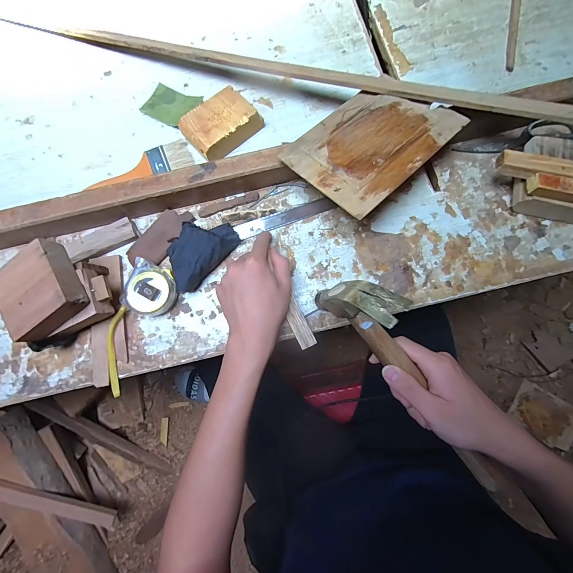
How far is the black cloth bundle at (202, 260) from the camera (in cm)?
42.7
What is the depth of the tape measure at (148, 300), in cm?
40.8
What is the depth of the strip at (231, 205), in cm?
45.4
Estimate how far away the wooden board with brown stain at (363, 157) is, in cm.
40.4
